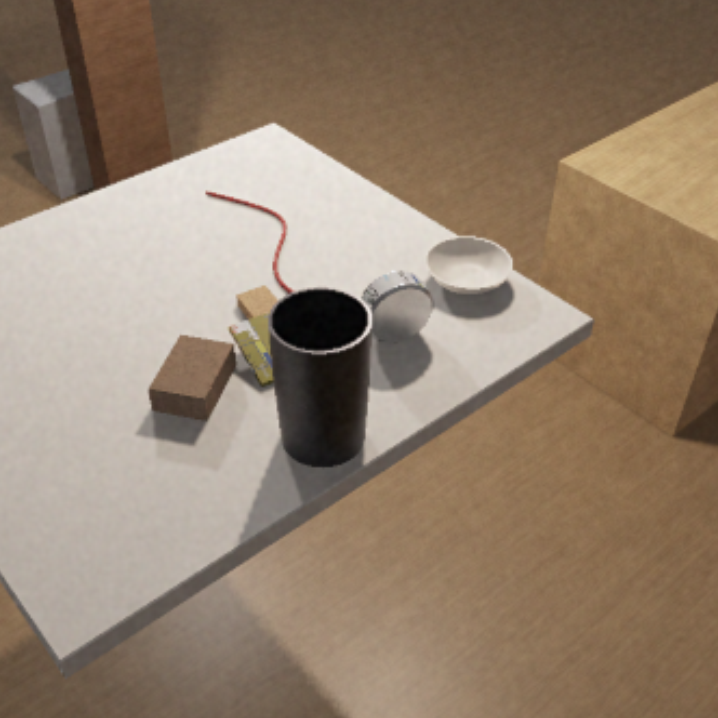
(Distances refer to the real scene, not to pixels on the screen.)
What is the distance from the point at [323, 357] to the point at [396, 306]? 9.2 in.
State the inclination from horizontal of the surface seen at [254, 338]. 16°.
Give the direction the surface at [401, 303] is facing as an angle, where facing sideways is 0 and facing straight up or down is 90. 1°.
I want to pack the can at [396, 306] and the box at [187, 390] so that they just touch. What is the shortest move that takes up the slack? 5.9 in.
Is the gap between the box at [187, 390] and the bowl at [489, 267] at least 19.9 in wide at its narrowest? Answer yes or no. No.
